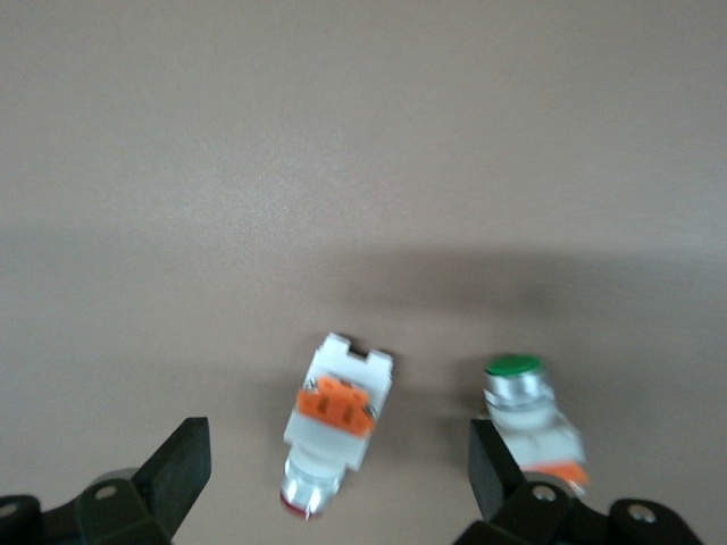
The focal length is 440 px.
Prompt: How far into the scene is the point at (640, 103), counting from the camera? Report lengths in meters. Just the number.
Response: 0.201

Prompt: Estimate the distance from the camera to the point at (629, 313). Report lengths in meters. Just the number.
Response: 0.210

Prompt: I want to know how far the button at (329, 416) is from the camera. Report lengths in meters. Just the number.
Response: 0.200

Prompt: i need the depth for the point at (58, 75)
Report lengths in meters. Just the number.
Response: 0.223

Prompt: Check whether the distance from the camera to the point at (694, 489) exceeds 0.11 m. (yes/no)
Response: Yes.

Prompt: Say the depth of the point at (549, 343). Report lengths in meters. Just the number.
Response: 0.215

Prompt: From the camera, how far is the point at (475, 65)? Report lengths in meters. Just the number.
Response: 0.206

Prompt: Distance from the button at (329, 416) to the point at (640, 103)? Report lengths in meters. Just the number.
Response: 0.202

